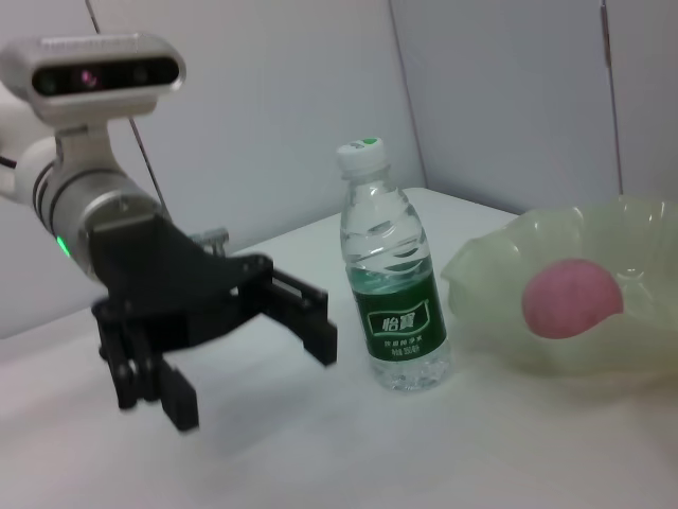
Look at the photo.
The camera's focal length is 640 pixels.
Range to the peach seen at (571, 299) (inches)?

16.7 in.

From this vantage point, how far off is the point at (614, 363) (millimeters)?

412 mm.

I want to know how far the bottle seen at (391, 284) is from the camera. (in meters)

0.421 m.

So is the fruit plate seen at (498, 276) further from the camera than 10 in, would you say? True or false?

True.

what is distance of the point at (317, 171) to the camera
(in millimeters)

891 mm.

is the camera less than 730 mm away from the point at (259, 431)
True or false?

True.

